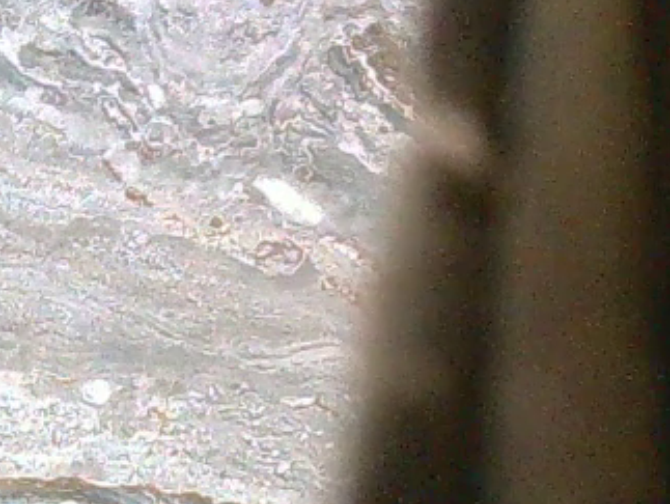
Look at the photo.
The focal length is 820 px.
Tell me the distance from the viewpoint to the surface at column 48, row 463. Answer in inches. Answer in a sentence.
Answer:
The range from the camera to the surface at column 48, row 463 is 13.4 inches.
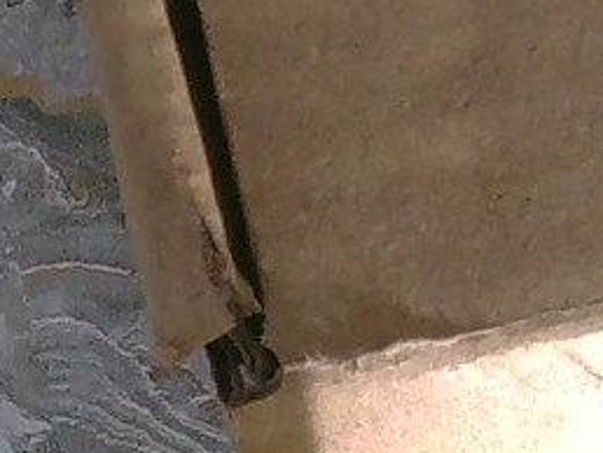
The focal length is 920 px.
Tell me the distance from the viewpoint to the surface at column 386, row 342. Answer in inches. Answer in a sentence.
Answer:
The range from the camera to the surface at column 386, row 342 is 3.2 inches.
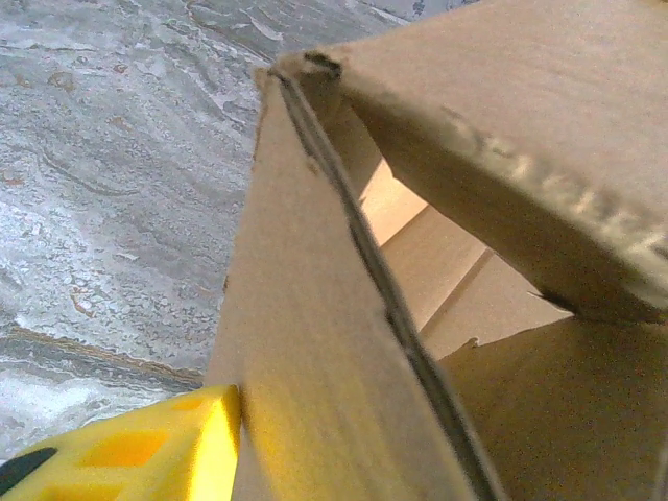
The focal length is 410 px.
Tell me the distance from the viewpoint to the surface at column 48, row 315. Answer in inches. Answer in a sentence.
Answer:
The range from the camera to the surface at column 48, row 315 is 6.7 inches.
